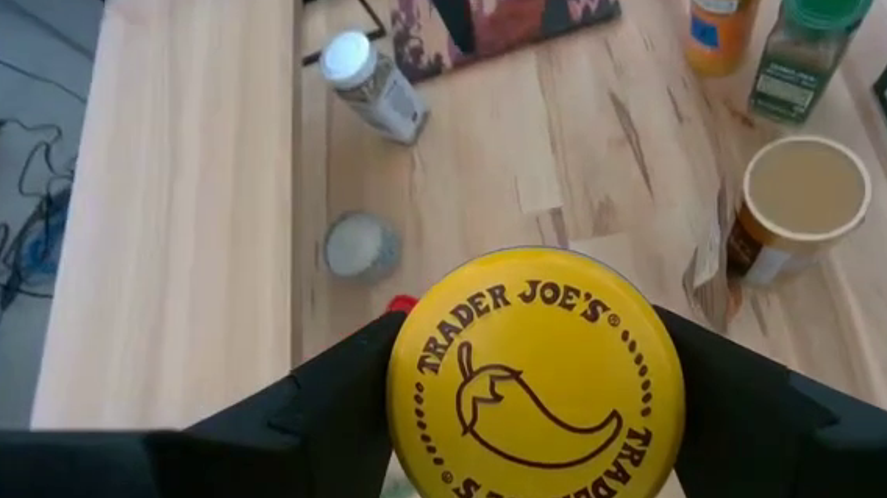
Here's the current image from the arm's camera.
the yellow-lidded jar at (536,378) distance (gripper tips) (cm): 3.4
